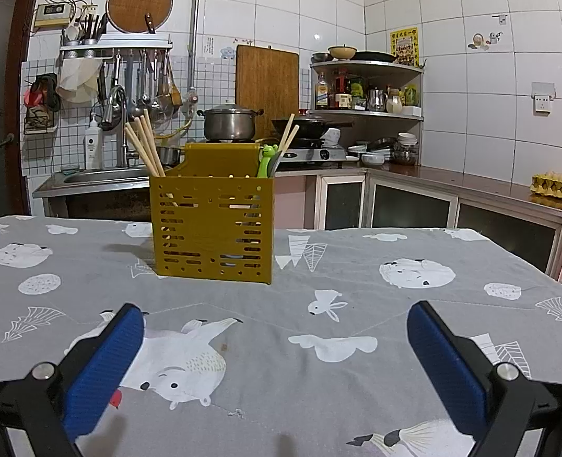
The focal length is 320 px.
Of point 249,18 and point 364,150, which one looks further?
point 364,150

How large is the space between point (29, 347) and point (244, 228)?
0.900ft

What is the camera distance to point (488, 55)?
136.5 centimetres

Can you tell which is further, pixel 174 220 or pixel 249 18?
pixel 249 18

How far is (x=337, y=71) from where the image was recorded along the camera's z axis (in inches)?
75.26

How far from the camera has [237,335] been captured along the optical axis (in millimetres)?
286

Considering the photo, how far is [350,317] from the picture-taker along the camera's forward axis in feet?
1.050

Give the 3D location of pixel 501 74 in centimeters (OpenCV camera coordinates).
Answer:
(124.2, -83.3, 133.3)

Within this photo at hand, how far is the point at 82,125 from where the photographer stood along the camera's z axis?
4.422ft

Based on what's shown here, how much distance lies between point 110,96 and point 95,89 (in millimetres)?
221

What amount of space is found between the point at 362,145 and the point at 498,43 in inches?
45.92

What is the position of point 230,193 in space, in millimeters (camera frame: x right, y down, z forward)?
(-58, -40, 368)

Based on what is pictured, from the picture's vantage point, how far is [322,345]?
0.276m

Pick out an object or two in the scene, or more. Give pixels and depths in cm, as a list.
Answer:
- green utensil [264,160]: 42.1 cm
- yellow utensil caddy [213,227]: 38.0 cm

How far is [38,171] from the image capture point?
1.288 meters

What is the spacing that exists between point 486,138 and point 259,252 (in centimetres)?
173.7

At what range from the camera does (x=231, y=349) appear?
0.873 ft

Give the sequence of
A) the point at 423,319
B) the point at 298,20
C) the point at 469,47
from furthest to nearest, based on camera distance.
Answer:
the point at 298,20 > the point at 469,47 > the point at 423,319
